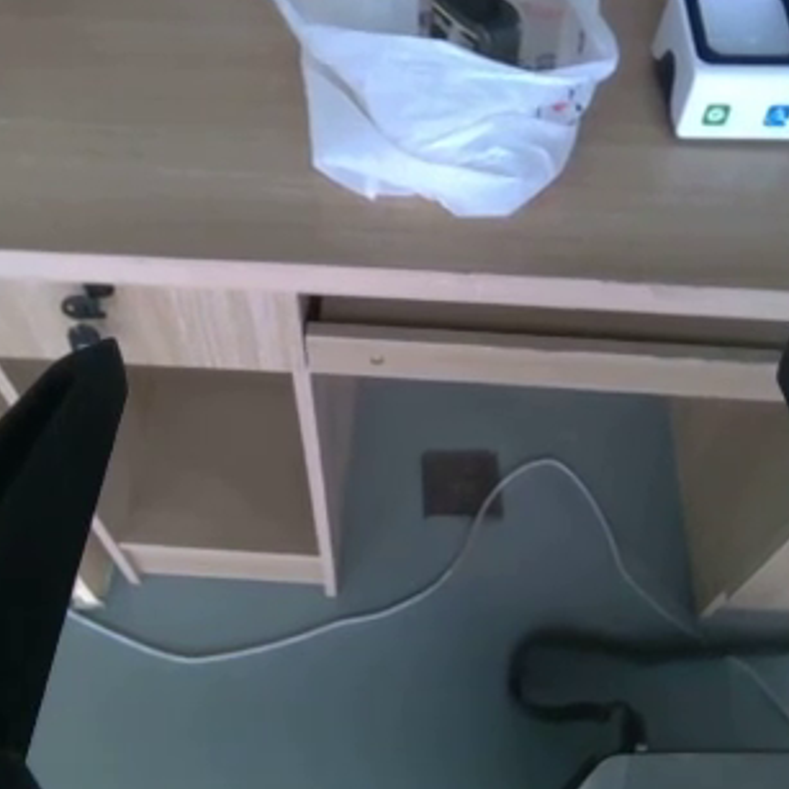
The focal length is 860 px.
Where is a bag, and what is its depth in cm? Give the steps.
Location: (440, 124)
Edge pixels: (304, 68), (615, 68)
Apparent size = 615 - 304 = 311 px
Actual size ~ 20.5 cm
Distance = focal length * actual size / apparent size = 860 * 20.5 / 311 = 56.7 cm
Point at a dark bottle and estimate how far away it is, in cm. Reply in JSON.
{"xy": [476, 19], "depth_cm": 53.2}
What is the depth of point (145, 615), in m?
1.142
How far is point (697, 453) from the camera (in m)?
1.153
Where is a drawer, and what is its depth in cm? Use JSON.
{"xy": [212, 330], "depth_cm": 62.6}
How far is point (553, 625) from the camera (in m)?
1.121
